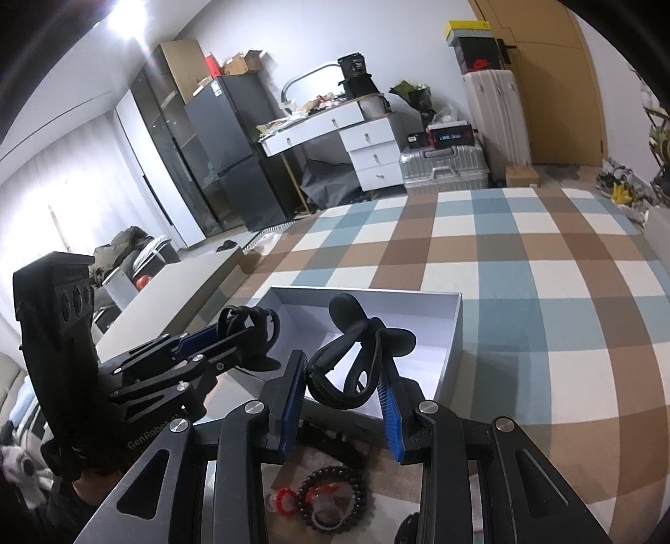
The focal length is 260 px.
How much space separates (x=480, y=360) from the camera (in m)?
0.183

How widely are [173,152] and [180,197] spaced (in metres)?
0.576

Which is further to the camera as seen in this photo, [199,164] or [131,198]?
[131,198]

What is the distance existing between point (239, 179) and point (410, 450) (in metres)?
2.287

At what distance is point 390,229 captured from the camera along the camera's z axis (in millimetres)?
404

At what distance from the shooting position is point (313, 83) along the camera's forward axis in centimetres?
153.3

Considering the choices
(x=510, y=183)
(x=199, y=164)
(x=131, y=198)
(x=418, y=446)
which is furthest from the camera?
(x=131, y=198)

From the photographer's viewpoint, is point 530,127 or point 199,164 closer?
point 530,127

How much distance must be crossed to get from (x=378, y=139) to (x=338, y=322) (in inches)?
63.80

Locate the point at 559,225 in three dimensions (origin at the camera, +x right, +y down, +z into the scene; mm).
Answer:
(306, -92, 260)

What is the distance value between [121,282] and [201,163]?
5.465 ft

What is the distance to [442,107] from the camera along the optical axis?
139.8 cm

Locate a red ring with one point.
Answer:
[285, 500]

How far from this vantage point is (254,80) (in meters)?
1.607

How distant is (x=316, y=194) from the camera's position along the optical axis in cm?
185.0

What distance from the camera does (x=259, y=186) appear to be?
1919 millimetres

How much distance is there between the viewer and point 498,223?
0.315m

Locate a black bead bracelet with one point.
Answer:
(335, 498)

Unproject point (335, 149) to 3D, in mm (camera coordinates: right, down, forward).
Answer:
(-65, -1216, 1977)
